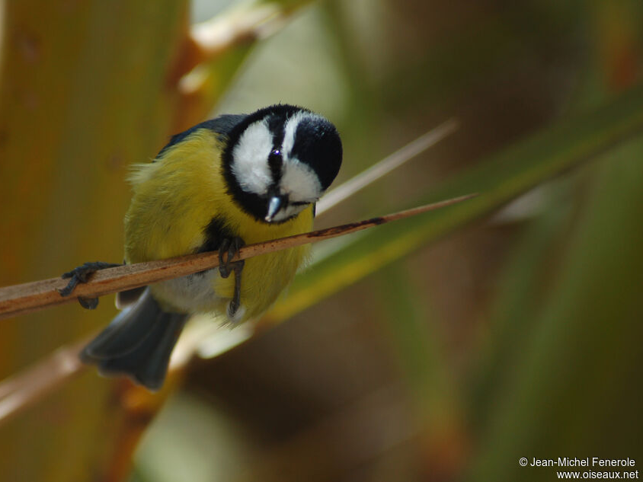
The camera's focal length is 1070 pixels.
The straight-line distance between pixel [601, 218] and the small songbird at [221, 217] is 13 cm.
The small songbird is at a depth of 28 cm.
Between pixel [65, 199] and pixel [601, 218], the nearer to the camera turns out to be pixel [65, 199].
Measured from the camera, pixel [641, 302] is 34 cm away.
